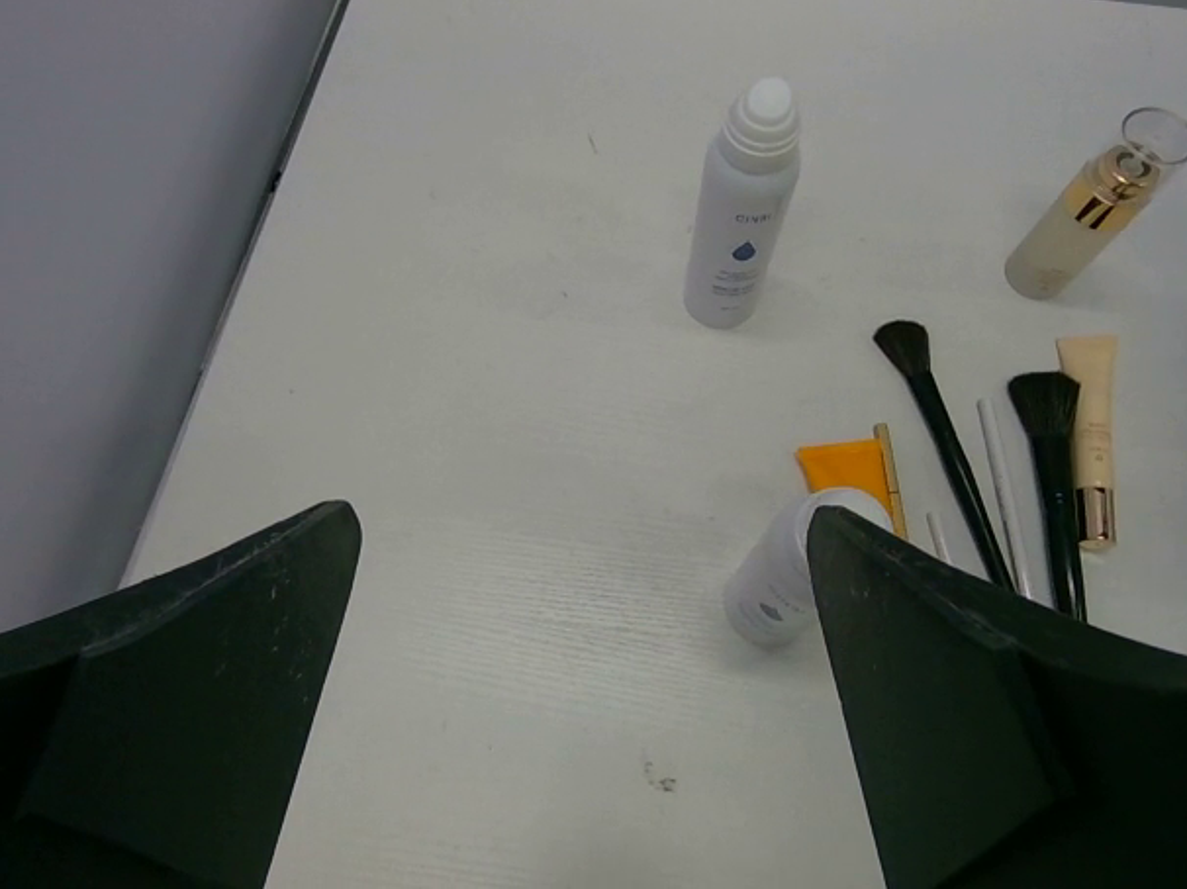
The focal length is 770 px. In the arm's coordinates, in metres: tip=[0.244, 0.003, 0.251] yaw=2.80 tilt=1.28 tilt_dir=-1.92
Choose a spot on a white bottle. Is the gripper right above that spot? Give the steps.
White bottle: pixel (751, 169)
Spot straight below the gripper: (598, 662)
Gap right in the picture ~ 0.063 m
Gap up in the picture ~ 0.185 m
Picture right, in the arm's axes = (cos(yaw), sin(yaw)) = (cos(2.80), sin(2.80)) = (-0.942, 0.335)
Picture up, in the arm's axes = (-sin(yaw), cos(yaw)) = (-0.335, -0.942)
Move = gap right * picture right + gap up * picture up = 0.063 * (-0.942, 0.335) + 0.185 * (-0.335, -0.942) = (-0.121, -0.153) m
Goal = tip + move = (0.244, 0.003) + (-0.121, -0.153) = (0.123, -0.150) m
Length of the move = sqrt((-0.121)**2 + (-0.153)**2) = 0.195 m
Lined up (within 0.02 m)? 0.195 >= 0.02, so no
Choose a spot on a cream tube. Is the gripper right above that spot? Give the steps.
Cream tube: pixel (1086, 359)
Spot straight below the gripper: (598, 662)
Gap right in the picture ~ 0.271 m
Gap up in the picture ~ 0.163 m
Picture right, in the arm's axes = (cos(yaw), sin(yaw)) = (cos(2.80), sin(2.80)) = (-0.942, 0.335)
Picture up, in the arm's axes = (-sin(yaw), cos(yaw)) = (-0.335, -0.942)
Move = gap right * picture right + gap up * picture up = 0.271 * (-0.942, 0.335) + 0.163 * (-0.335, -0.942) = (-0.310, -0.063) m
Goal = tip + move = (0.244, 0.003) + (-0.310, -0.063) = (-0.066, -0.060) m
Length of the move = sqrt((-0.310)**2 + (-0.063)**2) = 0.316 m
Lined up (within 0.02 m)? 0.316 >= 0.02, so no
